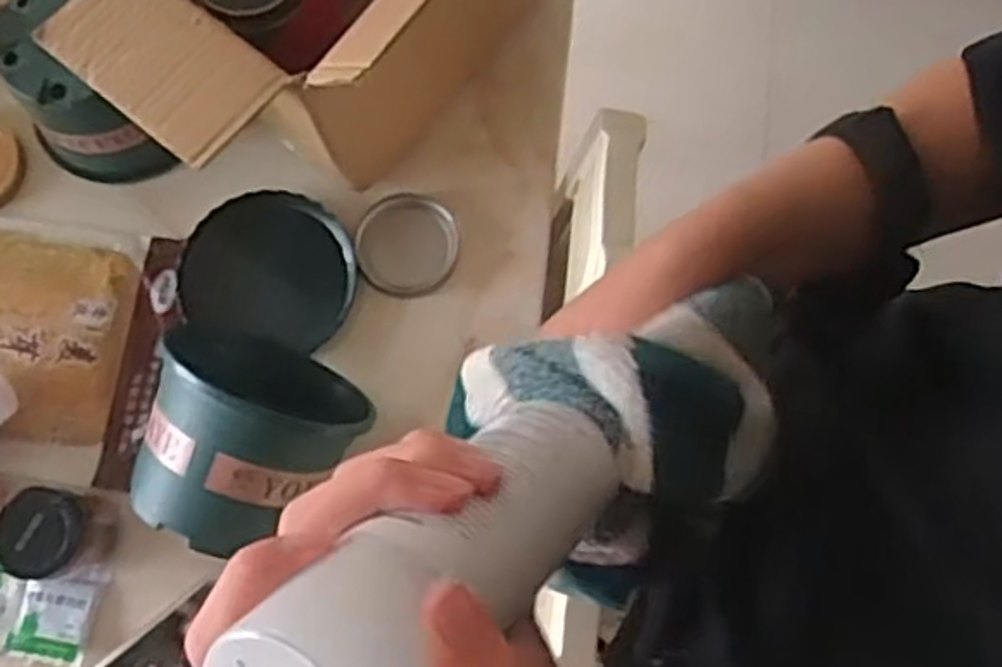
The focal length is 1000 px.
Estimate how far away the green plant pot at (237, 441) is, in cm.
66.0
